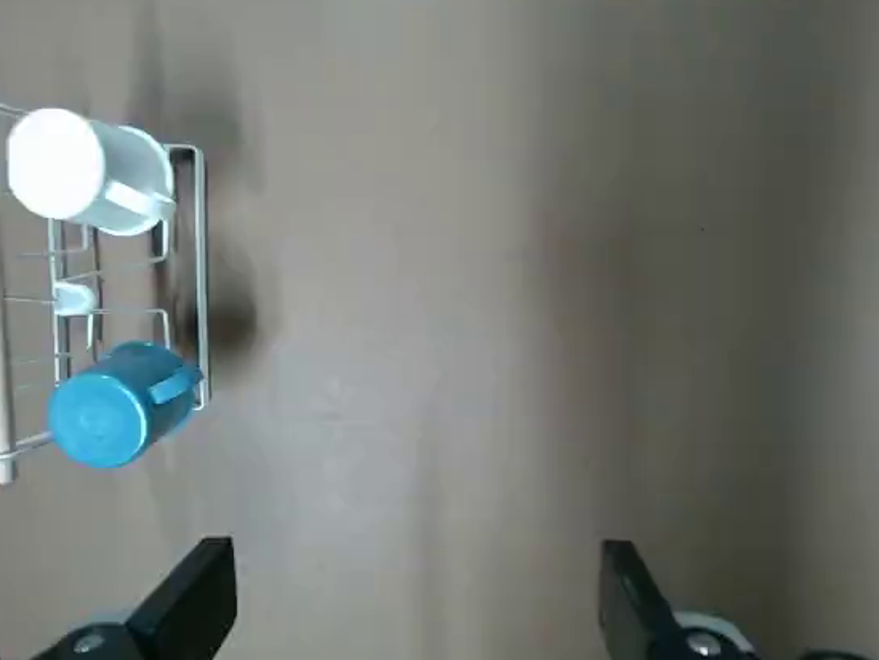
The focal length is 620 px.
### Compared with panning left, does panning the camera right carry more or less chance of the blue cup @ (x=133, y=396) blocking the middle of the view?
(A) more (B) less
(B)

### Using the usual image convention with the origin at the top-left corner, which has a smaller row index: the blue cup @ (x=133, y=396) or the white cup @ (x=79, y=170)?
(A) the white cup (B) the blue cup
(A)

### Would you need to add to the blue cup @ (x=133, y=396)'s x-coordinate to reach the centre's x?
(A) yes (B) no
(A)

